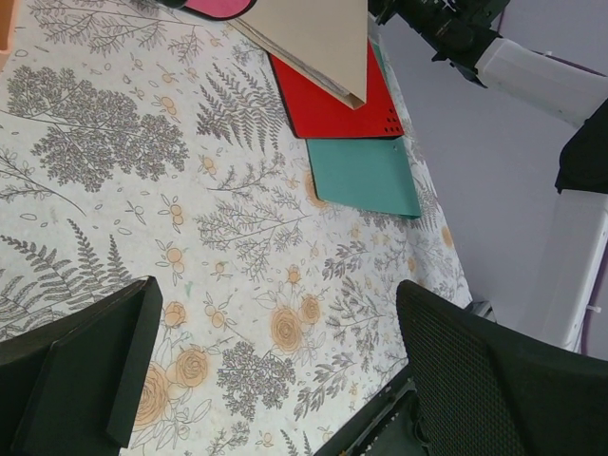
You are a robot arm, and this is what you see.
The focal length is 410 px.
### The spot at [83, 339] nearer to the lens than the spot at [147, 109]?
Yes

### The spot at [521, 106] vs the spot at [478, 343]: how much deeper into the scene is the first?
The depth gap between the spot at [478, 343] and the farther spot at [521, 106] is 64.8 cm.

### I'm trying to figure out if the spot at [419, 134] or the spot at [5, 236] is closer to the camera. Which?
Measured from the camera, the closer of the spot at [419, 134] and the spot at [5, 236] is the spot at [5, 236].

### Give the depth of the spot at [467, 147] relative to the camera.
Relative to the camera, the spot at [467, 147] sits at a depth of 79.4 cm.

### Calculate the distance from the spot at [467, 147] to the spot at [147, 109].
Measured in 3D, the distance from the spot at [467, 147] to the spot at [147, 109] is 64.6 cm.

